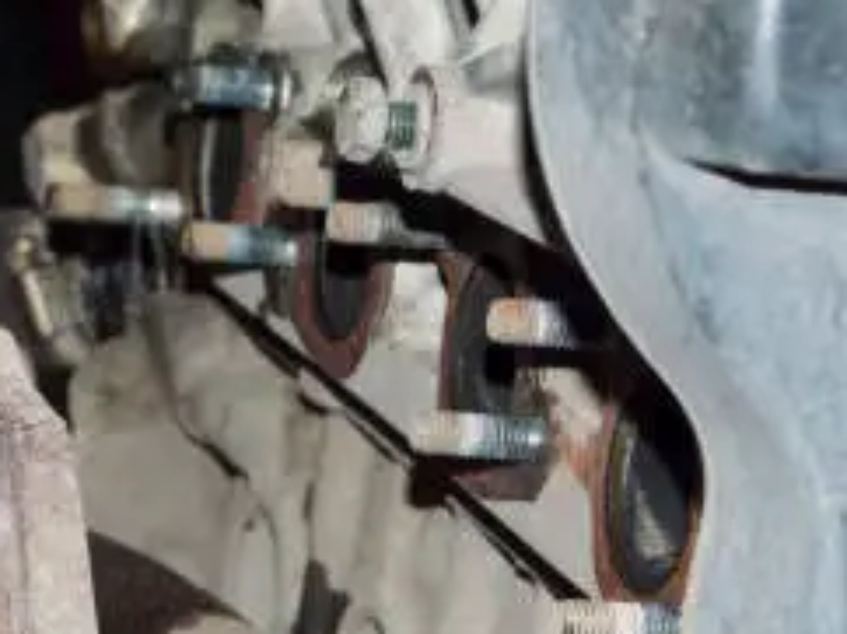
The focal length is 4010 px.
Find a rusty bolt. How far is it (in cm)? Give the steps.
Pixel: (113, 204)
Endpoints: (47, 201), (187, 208)
Size in pixels = sqrt((187 - 47)^2 + (208 - 201)^2) = 140 px
Physical size ≈ 4.0 cm
Depth = focal length * physical size / size in pixels = 4010 * 4.0 / 140 = 114.6 cm
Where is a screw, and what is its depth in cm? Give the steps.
Pixel: (484, 436)
Endpoints: (414, 436), (551, 439)
Size in pixels = sqrt((551 - 414)^2 + (439 - 436)^2) = 137 px
Physical size ≈ 3.1 cm
Depth = focal length * physical size / size in pixels = 4010 * 3.1 / 137 = 90.7 cm
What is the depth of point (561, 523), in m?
0.912
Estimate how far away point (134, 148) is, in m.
1.206
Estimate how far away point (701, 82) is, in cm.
68.9
